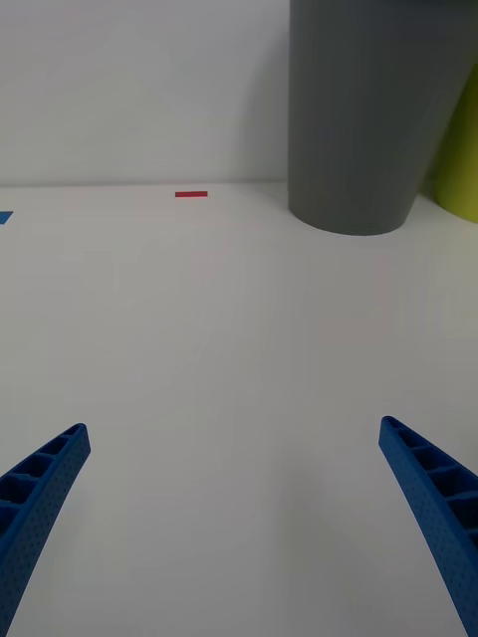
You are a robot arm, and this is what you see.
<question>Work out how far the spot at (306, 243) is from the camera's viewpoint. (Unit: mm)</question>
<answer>approximately 455 mm</answer>
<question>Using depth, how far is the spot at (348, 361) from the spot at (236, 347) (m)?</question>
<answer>approximately 0.089 m</answer>
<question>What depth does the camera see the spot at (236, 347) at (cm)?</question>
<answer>approximately 31.8 cm</answer>
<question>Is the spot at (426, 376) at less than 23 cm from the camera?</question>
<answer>nope</answer>
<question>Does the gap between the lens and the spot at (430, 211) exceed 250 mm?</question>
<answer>yep</answer>
